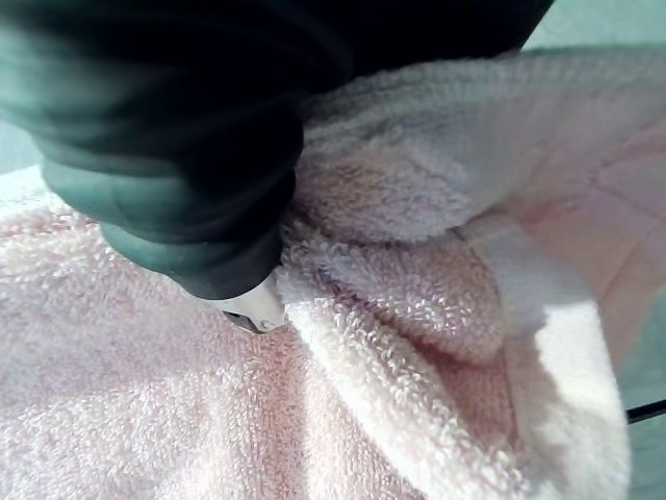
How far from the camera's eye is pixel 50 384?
0.100 meters

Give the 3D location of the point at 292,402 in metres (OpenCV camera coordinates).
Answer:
(-0.010, 0.043, 0.097)

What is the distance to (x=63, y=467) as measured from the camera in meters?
0.107

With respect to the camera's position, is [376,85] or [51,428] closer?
[376,85]

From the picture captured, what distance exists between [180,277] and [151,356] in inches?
1.86

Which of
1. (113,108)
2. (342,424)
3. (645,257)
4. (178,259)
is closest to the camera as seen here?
(113,108)

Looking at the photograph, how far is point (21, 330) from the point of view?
0.310 feet

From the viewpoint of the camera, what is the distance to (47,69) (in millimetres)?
34

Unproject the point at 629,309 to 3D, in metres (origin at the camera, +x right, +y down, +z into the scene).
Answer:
(0.137, 0.022, 0.141)

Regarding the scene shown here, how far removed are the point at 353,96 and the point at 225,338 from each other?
7.7 centimetres

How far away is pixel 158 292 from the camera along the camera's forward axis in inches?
3.63

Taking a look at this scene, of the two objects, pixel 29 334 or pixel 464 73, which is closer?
pixel 464 73

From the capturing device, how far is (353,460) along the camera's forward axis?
3.73 inches

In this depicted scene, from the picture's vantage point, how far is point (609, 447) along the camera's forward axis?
102 mm

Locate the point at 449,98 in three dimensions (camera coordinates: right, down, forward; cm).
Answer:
(3.4, -4.4, 8.6)

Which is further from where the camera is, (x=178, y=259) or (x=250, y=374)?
(x=250, y=374)

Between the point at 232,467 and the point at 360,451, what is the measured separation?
0.139 ft

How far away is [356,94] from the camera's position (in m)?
0.072

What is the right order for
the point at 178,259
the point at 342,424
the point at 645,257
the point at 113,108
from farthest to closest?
the point at 645,257, the point at 342,424, the point at 178,259, the point at 113,108

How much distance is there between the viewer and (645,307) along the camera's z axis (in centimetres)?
15.0

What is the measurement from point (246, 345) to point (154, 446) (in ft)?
0.143
